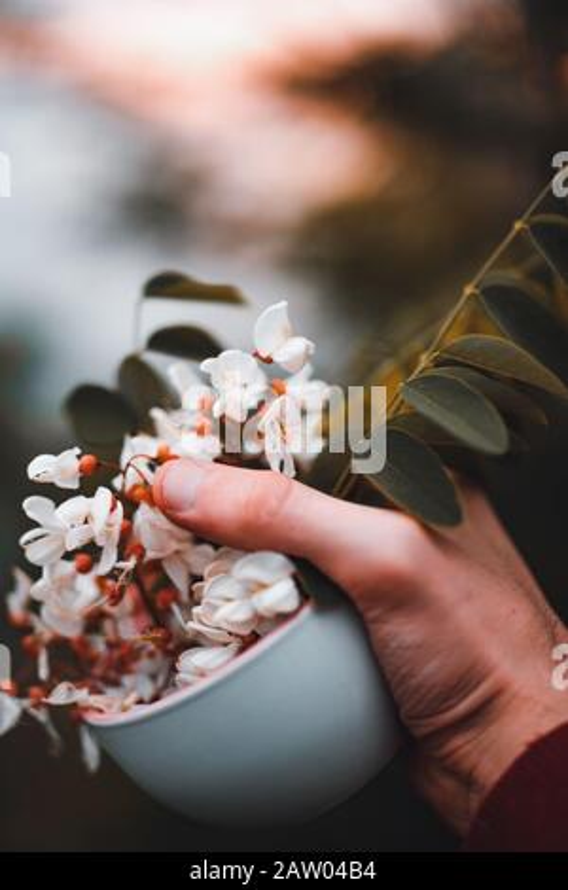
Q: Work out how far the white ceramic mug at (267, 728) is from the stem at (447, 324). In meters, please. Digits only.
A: 0.136
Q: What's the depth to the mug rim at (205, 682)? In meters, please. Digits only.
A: 0.434
